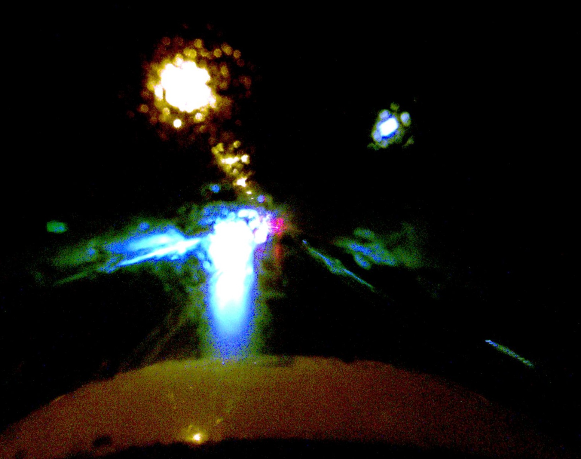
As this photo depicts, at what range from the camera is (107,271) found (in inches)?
431

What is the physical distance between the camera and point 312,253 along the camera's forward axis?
16.4 metres

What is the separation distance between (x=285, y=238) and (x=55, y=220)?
1729 centimetres

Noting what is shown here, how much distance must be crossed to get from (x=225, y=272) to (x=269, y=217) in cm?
1606

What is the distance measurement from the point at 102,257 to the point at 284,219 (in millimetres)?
14790

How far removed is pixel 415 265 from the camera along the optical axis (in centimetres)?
919

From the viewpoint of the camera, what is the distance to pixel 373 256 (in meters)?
12.6

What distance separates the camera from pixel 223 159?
63.8ft

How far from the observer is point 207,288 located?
322 inches

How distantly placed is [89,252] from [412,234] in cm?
1095

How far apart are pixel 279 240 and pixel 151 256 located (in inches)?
484

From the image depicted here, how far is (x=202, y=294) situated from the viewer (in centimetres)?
744

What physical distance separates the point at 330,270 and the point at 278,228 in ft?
52.4

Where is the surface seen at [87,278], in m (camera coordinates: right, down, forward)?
(-5.56, 1.34, 9.59)

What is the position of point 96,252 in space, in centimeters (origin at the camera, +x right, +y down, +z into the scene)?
(-746, 89, 1345)

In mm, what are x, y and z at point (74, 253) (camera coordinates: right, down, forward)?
(-7354, 833, 11852)

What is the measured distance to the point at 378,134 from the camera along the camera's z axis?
9.44 meters

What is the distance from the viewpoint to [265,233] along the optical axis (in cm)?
2651
